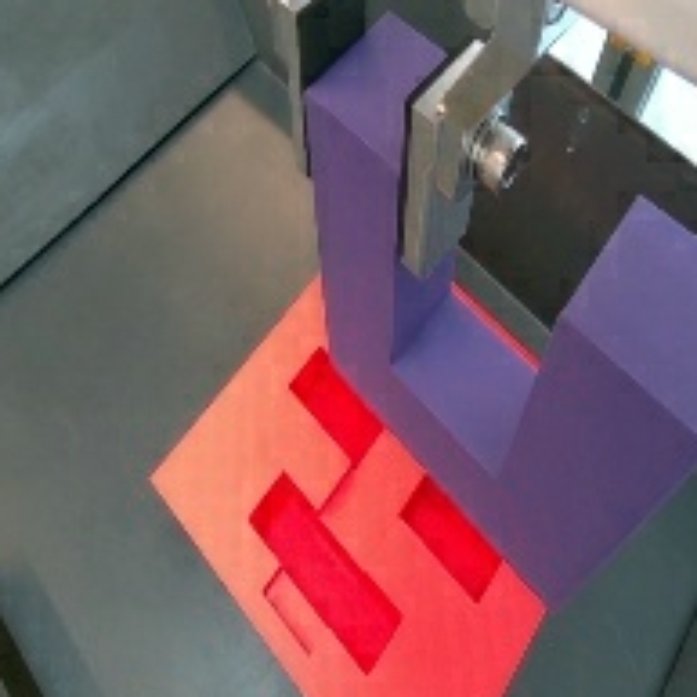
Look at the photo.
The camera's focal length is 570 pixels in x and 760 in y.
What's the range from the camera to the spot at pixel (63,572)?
40.9 centimetres
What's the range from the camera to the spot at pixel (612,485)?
12.5 centimetres
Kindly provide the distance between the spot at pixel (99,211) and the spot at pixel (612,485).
50.2 centimetres
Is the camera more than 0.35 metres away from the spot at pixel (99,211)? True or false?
True
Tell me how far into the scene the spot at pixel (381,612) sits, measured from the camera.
39.0 centimetres
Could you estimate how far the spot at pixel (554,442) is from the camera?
13.3 centimetres
